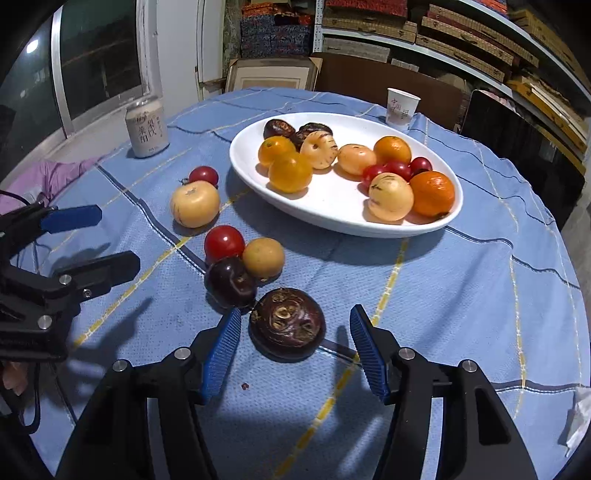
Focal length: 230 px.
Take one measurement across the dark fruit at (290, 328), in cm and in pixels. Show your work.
True span ≈ 4.1 cm
Opposite edges: (257, 301), (315, 349)
Span in the image = √((315 - 257)² + (349 - 301)²) = 75 px
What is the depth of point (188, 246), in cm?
17.0
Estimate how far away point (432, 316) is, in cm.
13.8
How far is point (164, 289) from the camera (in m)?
0.143
